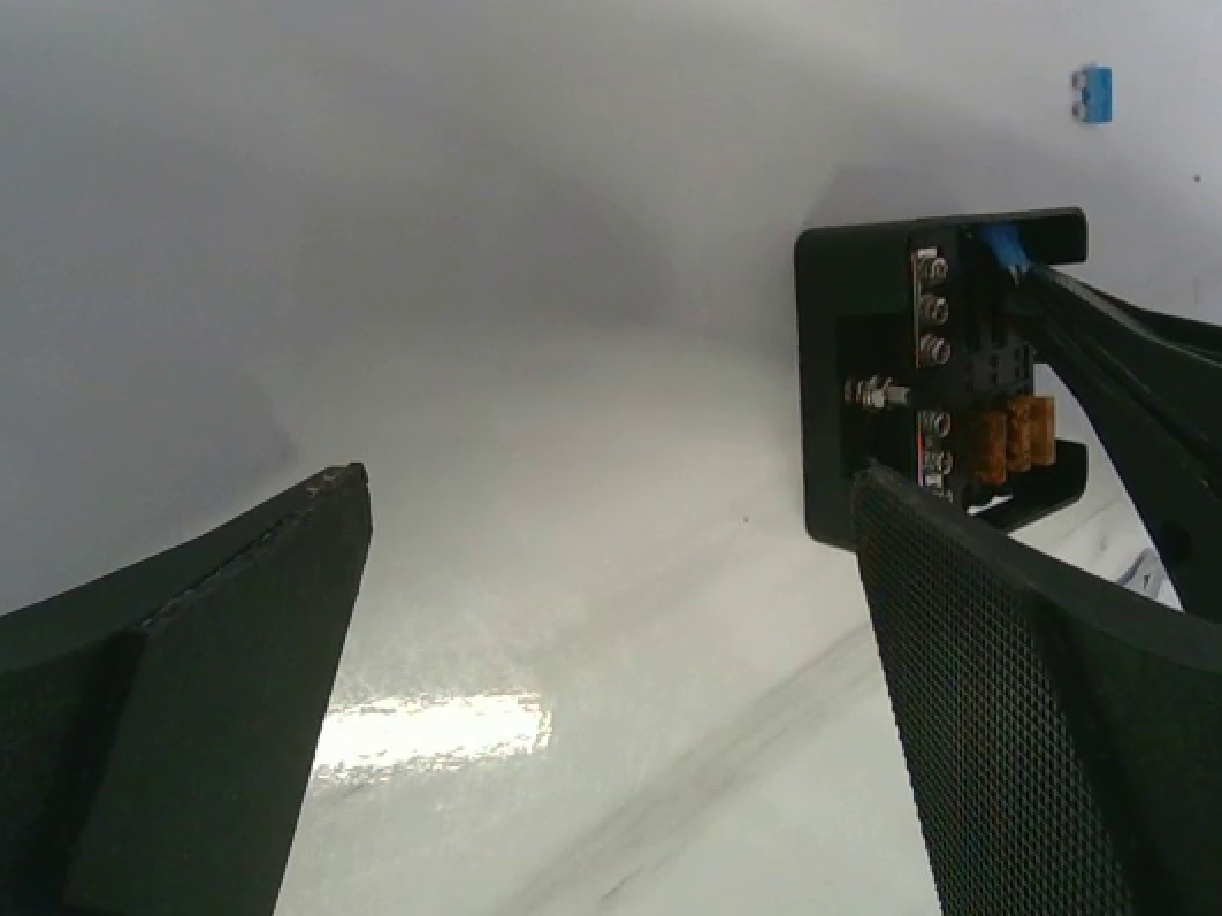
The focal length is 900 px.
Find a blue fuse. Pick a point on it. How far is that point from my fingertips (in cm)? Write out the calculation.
Where the fingertips would meet: pixel (572, 475), depth ≈ 15.0 cm
Blue fuse: pixel (1094, 81), depth ≈ 31.0 cm
Forward = object depth - fingertip depth = 31.0 - 15.0 = 16.0 cm
Right of the fingertips ≈ 17.4 cm
Down from the fingertips ≈ -11.7 cm
Distance = √(forward² + right² + down²) = √(16.0² + 17.4² + (-11.7)²) = 26.4 cm
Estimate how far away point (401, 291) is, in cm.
16.8
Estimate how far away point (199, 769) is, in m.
0.09
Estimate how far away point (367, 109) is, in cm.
16.2
